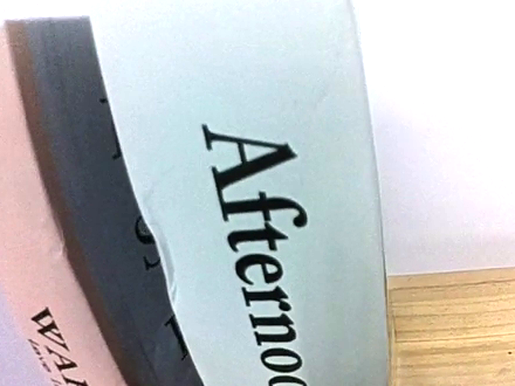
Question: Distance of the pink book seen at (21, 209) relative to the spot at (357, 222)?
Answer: approx. 7cm

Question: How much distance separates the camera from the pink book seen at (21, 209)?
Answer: approx. 8cm

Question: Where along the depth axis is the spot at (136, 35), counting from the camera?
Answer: approx. 6cm

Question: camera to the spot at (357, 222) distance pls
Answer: approx. 6cm

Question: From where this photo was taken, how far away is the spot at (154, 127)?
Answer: approx. 6cm

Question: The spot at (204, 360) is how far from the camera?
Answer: approx. 8cm

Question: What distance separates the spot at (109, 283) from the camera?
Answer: approx. 9cm

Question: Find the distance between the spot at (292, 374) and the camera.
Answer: approx. 8cm

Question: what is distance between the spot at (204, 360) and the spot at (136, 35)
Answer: approx. 6cm

